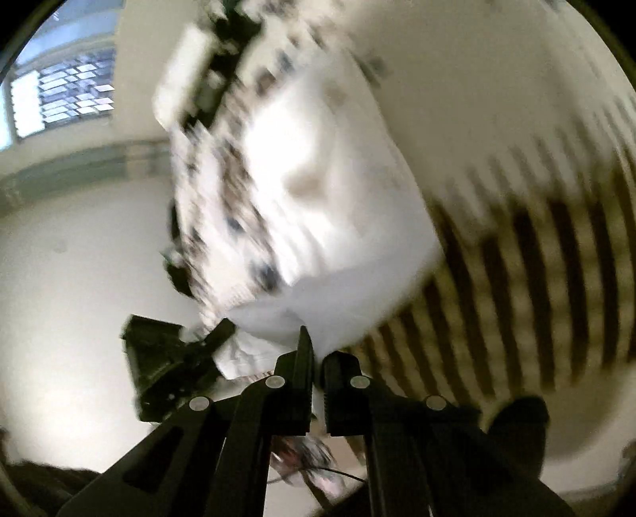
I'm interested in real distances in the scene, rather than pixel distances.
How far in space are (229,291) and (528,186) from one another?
21.80 inches

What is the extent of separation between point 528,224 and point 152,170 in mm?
2295

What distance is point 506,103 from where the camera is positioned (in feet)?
0.352

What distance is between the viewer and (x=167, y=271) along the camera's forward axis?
5.226 feet

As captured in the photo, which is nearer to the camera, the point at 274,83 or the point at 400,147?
the point at 400,147

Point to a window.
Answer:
(64, 96)

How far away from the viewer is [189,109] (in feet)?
1.417

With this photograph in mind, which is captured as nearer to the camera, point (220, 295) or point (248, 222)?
point (248, 222)

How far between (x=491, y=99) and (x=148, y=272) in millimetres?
2059

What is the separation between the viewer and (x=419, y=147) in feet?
0.551

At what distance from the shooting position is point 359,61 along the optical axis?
18.3cm

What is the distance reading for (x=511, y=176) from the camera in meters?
0.121

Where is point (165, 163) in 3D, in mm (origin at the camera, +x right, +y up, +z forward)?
(-1329, 817, 1616)

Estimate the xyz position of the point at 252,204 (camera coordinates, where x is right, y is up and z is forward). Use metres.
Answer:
(-0.113, 0.090, 0.369)

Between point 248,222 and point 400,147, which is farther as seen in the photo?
point 248,222

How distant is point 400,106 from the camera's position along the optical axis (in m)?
0.168

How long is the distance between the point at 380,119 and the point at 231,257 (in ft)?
1.304

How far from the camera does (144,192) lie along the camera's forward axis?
1598 millimetres
